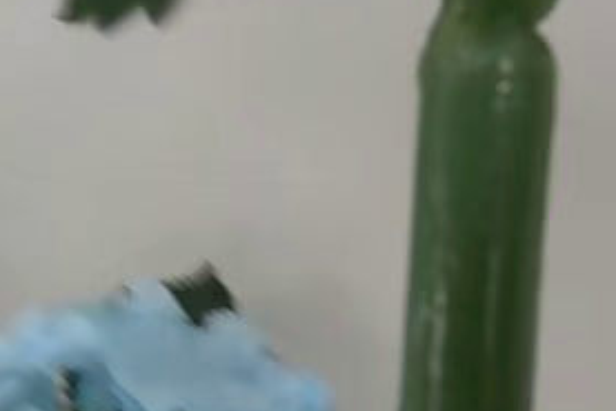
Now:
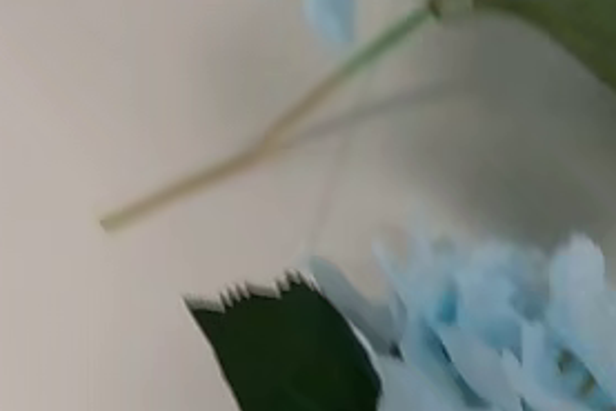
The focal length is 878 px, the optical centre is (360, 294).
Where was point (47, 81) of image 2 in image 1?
out of view
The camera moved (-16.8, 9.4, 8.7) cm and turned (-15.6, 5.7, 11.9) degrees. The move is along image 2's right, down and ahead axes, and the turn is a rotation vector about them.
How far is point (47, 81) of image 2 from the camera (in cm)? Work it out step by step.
Same point in image 1: out of view, so can't triangulate
Depth by eye: about 40.2 cm
